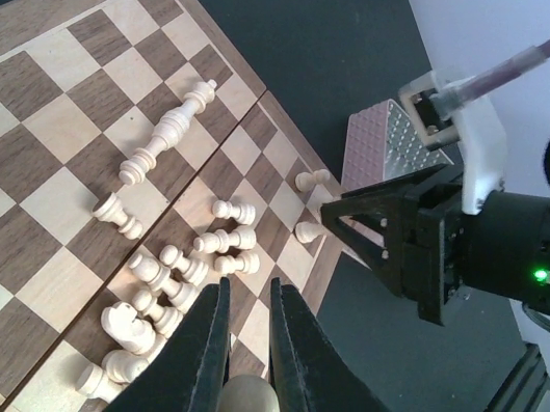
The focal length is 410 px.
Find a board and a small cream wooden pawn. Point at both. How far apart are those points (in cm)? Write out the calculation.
Board: at (26, 136), depth ≈ 20.7 cm
Small cream wooden pawn: at (109, 210), depth ≈ 21.1 cm
Difference across the image ≈ 5.6 cm
Depth difference = 21.1 - 20.7 = 0.4 cm
Total distance = sqrt(difference across the image^2 + depth difference^2) = sqrt(5.6^2 + 0.4^2) = 5.6 cm
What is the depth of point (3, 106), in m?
0.20
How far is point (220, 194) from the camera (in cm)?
27.9
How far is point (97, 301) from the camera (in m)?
0.21
